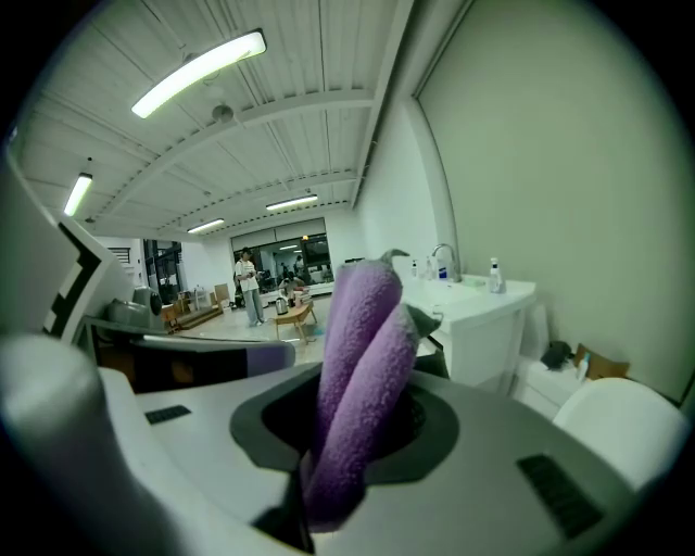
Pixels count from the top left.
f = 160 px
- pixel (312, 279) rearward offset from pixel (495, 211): 3.71 meters
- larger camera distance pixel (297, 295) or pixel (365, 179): Pixel (365, 179)
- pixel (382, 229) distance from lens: 2.62 meters
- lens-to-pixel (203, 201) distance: 2.64 meters
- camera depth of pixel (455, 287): 0.90 meters
